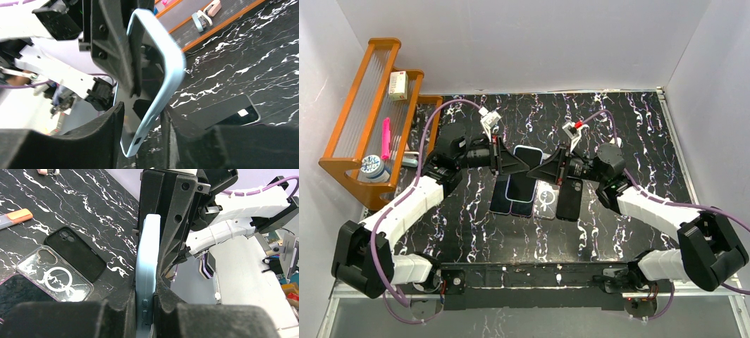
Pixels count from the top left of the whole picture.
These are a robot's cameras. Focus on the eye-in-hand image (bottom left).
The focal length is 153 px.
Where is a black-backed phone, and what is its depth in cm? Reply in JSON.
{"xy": [75, 253], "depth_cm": 37.9}
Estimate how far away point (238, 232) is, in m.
0.431
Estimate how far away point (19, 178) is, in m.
0.360
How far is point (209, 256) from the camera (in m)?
0.926
